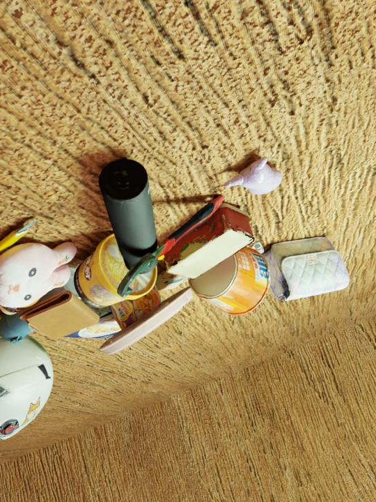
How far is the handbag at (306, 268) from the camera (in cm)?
147.5
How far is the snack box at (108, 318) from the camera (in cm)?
146.1
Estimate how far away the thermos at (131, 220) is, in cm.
97.4
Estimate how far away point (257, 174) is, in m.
1.028
